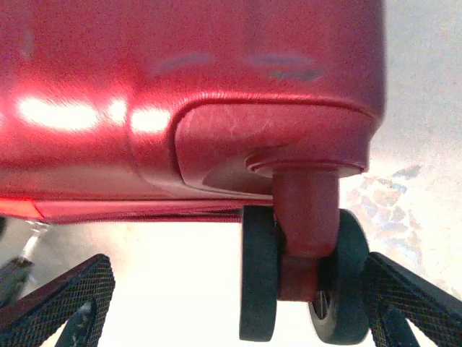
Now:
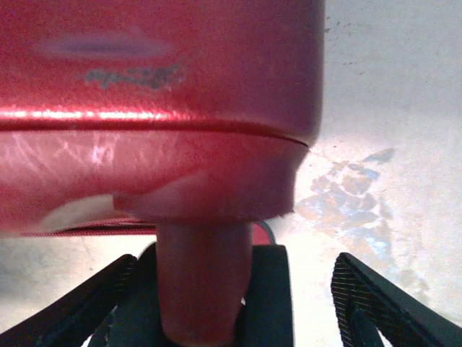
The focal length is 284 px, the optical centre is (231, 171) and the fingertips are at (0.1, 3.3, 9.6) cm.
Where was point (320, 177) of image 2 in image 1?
[352, 190]
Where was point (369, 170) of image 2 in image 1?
[397, 185]
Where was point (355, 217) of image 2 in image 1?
[386, 228]
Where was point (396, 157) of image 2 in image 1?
[422, 173]
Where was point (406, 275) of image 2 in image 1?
[438, 284]
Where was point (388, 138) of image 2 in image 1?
[414, 156]
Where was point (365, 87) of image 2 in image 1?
[391, 111]
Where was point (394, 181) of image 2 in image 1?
[421, 195]
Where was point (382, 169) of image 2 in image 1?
[409, 184]
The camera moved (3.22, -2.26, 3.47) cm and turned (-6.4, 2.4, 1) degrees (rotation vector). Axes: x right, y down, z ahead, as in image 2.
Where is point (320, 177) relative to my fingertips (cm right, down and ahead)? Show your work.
In image 1: (352, 190)
Lens distortion: small
Corrected for the turn = (352, 190) rotated by (6.4, -2.4, -1) degrees = (338, 156)
Disparity in y = 156 - 177 = -21 px
Pixels from centre = 156 - 171 = -15 px
Depth = (focal length * move down - pixels from centre * move ahead) / disparity = (284 * (-2.26) - (-15) * 3.47) / (-21) = (-641.84 - (-52.05)) / (-21) = -589.79 / (-21) = 28.1 cm
Right of the camera = (x - centre x) * depth / focal length = (320 - 231) * 28.1 / 284 = 8.8 cm
Down from the camera = (y - centre y) * depth / focal length = (177 - 171) * 28.1 / 284 = 0.6 cm
Offset = (right, down, depth) - fingertips = (8.8, 0.6, 28.1) - (0.1, 3.3, 9.6) = (8.7, -2.7, 18.5) cm
Between the fingers? no
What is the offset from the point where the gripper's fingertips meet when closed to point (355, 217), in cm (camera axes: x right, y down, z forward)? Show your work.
In image 1: (386, 228)
Lens distortion: small
Corrected for the turn = (386, 228) rotated by (6.4, -2.4, -1) degrees = (369, 192)
Disparity in y = 192 - 217 = -25 px
Pixels from centre = 192 - 171 = 21 px
Depth = (focal length * move down - pixels from centre * move ahead) / disparity = (284 * (-2.26) - 21 * 3.47) / (-25) = (-641.84 - 72.87) / (-25) = -714.71 / (-25) = 28.6 cm
Right of the camera = (x - centre x) * depth / focal length = (355 - 231) * 28.6 / 284 = 12.5 cm
Down from the camera = (y - centre y) * depth / focal length = (217 - 171) * 28.6 / 284 = 4.6 cm
Offset = (right, down, depth) - fingertips = (12.5, 4.6, 28.6) - (0.1, 3.3, 9.6) = (12.4, 1.3, 19.0) cm
Between the fingers? no
